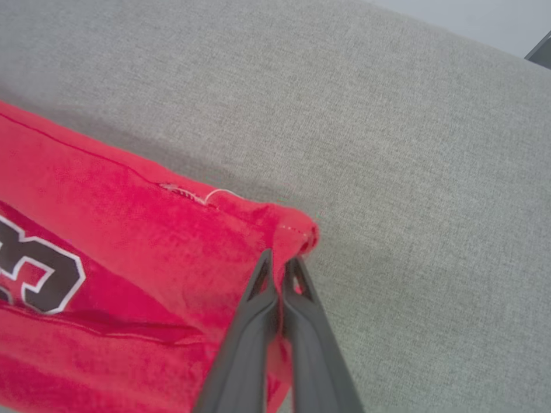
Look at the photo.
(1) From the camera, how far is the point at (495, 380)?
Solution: 16.1cm from the camera.
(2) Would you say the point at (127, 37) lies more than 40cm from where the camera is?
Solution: No.
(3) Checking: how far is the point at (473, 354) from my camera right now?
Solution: Depth: 16.5cm.
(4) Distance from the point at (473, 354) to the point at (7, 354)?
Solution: About 27.7cm, straight-line.
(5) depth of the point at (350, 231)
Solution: Close to 18.7cm.
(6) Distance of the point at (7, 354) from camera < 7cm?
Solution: No.
